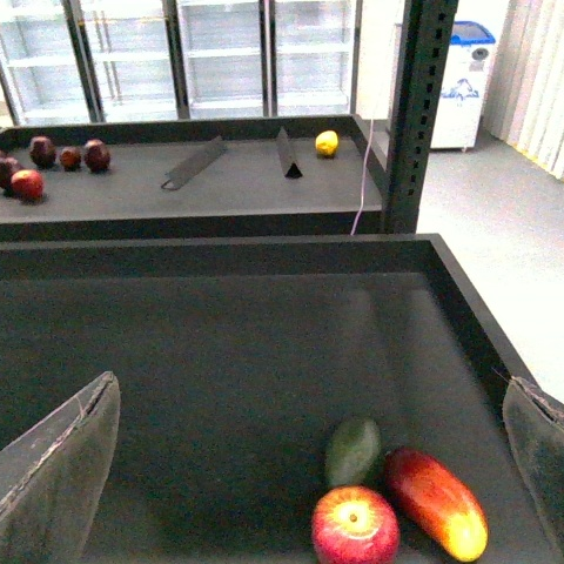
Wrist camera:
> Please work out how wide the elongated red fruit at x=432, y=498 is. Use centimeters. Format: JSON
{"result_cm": 5.9}
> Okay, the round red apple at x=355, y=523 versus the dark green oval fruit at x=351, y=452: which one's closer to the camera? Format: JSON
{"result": "round red apple"}
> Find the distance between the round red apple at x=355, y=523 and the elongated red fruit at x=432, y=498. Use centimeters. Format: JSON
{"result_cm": 8.8}
